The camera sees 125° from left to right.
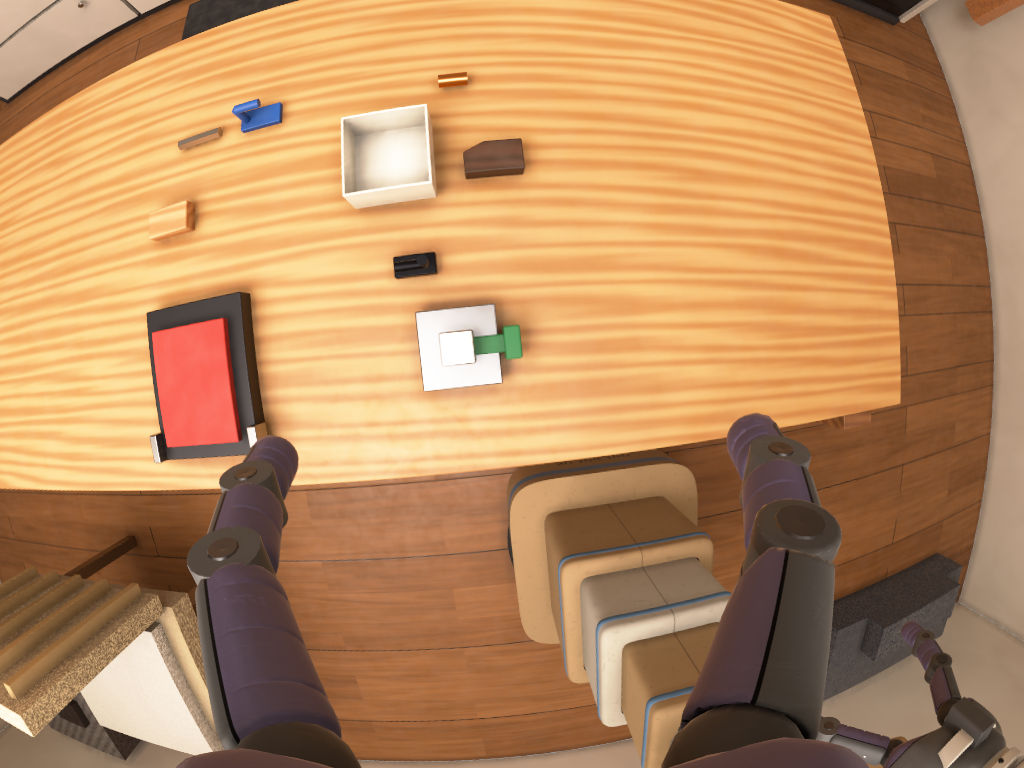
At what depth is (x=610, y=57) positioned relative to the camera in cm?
51.5

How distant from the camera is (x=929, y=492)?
4.762 feet

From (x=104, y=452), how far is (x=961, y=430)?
2.829m

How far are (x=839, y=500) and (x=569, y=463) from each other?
1.095 meters

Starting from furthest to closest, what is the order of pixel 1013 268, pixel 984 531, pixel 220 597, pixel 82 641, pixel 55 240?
1. pixel 984 531
2. pixel 1013 268
3. pixel 82 641
4. pixel 55 240
5. pixel 220 597

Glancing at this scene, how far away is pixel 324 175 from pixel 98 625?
100.2cm

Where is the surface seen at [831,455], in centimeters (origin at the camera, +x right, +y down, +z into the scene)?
(113.6, 25.4, 139.2)

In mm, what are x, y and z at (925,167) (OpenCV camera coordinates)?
(1783, -933, 1311)

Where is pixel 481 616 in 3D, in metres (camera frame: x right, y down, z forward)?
(-0.097, 0.741, 1.372)

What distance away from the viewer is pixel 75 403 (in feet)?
1.693

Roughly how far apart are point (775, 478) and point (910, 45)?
9.047 ft

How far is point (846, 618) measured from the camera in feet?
4.354

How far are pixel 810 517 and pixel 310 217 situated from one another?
1.915 ft

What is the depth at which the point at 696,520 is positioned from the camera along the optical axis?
1166mm

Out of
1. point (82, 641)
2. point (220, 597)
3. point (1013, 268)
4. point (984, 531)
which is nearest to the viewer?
point (220, 597)

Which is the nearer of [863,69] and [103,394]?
[103,394]

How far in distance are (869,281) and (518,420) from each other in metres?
0.578

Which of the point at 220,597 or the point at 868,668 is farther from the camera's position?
the point at 868,668

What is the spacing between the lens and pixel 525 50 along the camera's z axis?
50.9 cm

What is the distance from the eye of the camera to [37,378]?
506 mm

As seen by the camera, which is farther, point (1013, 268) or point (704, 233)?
point (1013, 268)

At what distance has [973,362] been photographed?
4.628ft

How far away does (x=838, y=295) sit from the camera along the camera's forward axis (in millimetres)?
564
